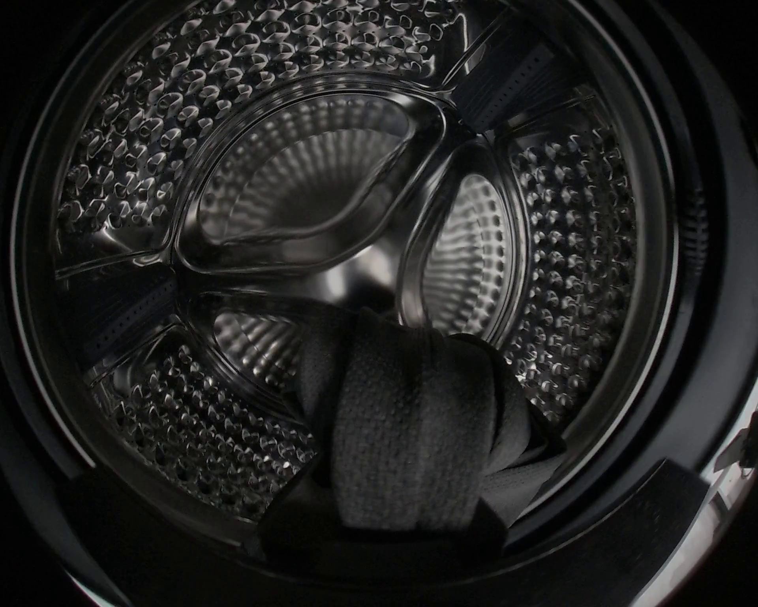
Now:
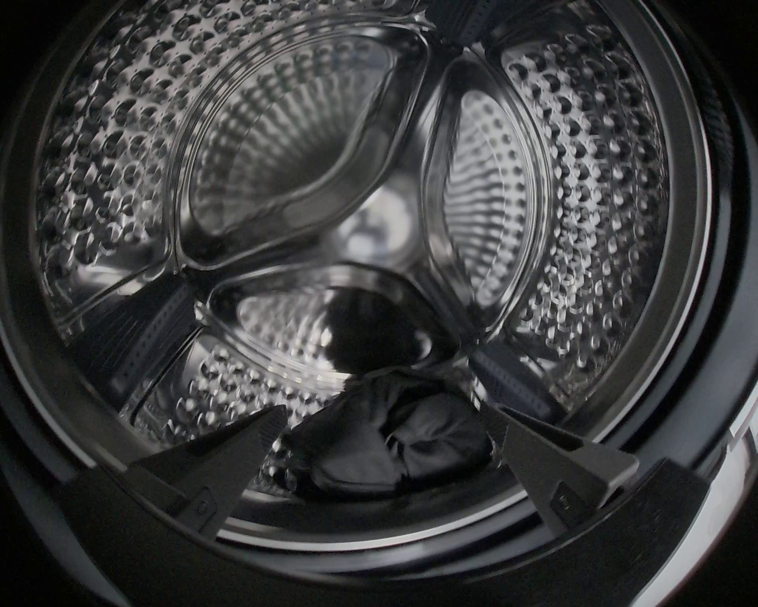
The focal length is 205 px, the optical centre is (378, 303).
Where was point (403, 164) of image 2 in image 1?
[398, 225]
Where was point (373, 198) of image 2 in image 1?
[363, 252]
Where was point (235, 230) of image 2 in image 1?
[233, 245]
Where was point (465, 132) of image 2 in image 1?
[461, 207]
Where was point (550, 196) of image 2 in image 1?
[526, 278]
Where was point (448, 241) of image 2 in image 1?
[420, 304]
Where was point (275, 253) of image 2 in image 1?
[263, 278]
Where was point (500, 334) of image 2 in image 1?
hidden
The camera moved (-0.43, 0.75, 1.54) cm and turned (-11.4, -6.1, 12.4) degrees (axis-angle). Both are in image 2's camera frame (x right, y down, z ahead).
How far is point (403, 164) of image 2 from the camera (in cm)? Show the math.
Same point in image 1: (398, 225)
Lens distortion: too large to triangulate
Depth ≈ 17.2 cm
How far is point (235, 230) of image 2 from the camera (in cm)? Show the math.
Same point in image 1: (233, 245)
Lens distortion: too large to triangulate
Depth ≈ 18.8 cm
